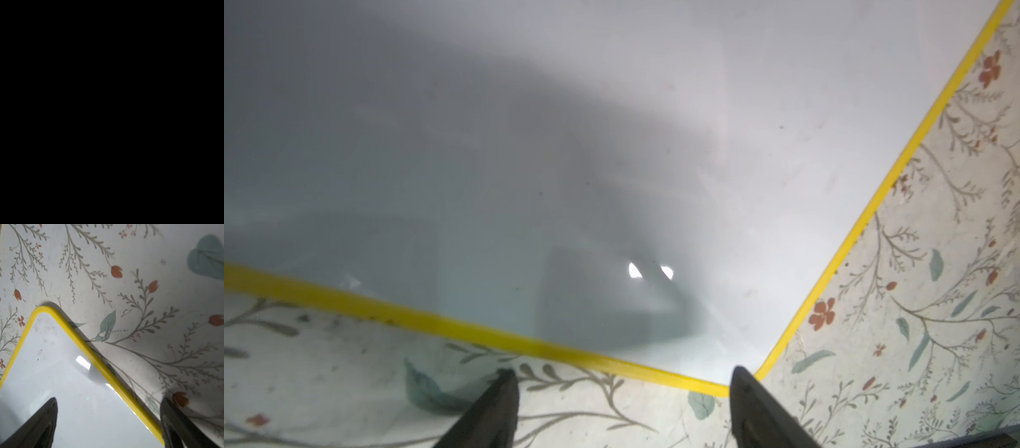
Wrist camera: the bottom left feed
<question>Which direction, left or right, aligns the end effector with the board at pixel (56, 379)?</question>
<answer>left</answer>
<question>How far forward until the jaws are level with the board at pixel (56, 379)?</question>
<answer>34 mm</answer>
